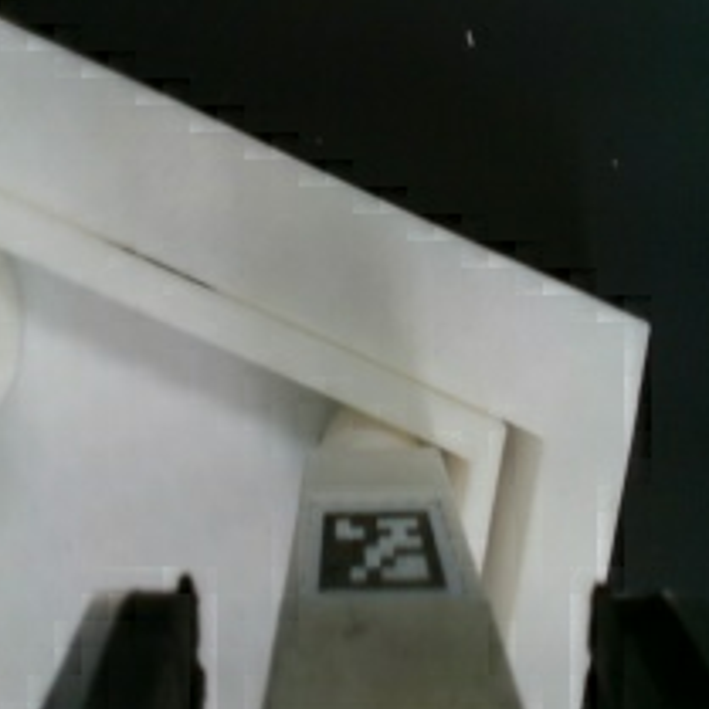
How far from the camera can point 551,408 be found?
0.403 ft

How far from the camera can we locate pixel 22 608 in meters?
0.154

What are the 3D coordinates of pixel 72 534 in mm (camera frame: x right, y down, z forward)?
(-79, 28, 153)

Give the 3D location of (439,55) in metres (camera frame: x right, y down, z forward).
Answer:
(0.023, -0.045, 0.142)

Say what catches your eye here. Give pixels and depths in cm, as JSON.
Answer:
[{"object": "leg", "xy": [398, 564], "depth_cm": 7.6}]

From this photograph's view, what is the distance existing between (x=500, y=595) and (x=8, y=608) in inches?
5.37

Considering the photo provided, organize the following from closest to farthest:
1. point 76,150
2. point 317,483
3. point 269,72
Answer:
point 317,483 → point 76,150 → point 269,72

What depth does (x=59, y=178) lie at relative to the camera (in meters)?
0.117

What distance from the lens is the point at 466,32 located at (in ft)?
0.465

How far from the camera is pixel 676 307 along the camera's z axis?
14.9cm

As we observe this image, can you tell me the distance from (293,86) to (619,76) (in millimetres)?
87

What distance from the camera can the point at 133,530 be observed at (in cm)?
15.3

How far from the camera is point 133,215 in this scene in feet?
0.387

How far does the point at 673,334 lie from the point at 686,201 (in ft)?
0.068

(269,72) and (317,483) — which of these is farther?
(269,72)

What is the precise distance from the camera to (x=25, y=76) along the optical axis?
0.116 meters

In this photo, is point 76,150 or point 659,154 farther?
point 659,154

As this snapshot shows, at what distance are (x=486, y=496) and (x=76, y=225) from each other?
0.098 metres
